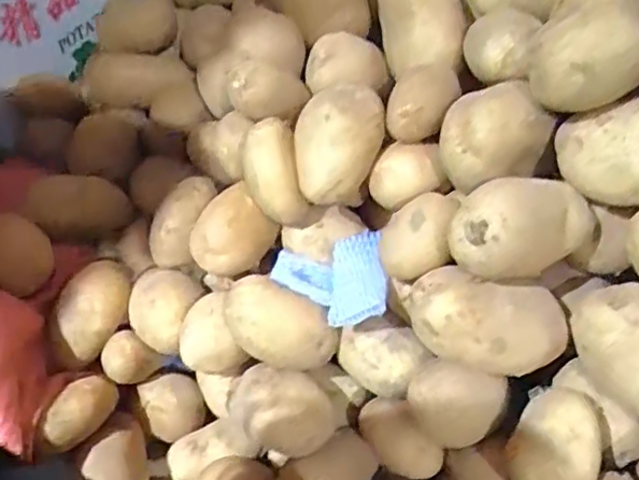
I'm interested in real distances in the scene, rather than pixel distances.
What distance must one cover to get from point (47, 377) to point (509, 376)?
43.2 cm

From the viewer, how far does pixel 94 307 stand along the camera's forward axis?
2.246ft

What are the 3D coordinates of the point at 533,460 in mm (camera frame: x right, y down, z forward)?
(152, 157, 487)

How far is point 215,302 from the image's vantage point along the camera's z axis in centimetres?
64.4

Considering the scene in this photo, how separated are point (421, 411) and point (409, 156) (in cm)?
22.3

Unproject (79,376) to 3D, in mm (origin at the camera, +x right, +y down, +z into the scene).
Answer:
(-238, 135, 678)

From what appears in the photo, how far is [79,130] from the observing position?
2.614 ft

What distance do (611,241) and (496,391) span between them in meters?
0.16

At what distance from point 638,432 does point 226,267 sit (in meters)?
0.37

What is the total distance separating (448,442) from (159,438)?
29.3cm

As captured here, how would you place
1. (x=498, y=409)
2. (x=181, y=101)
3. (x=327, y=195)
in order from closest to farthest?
(x=498, y=409) < (x=327, y=195) < (x=181, y=101)

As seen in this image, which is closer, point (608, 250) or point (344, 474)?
point (608, 250)

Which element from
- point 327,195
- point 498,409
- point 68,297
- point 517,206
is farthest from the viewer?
point 68,297

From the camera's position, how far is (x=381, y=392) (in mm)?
601

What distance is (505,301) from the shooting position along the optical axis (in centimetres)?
53.4

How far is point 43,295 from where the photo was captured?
70.5 cm

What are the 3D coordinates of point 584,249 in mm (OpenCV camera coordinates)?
(225, 8, 580)

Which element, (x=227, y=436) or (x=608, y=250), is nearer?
(x=608, y=250)

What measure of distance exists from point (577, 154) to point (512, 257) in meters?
0.10

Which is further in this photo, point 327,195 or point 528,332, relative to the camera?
point 327,195

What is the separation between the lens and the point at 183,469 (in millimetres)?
662

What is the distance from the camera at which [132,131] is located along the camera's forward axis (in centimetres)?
81.4

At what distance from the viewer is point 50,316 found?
0.67m
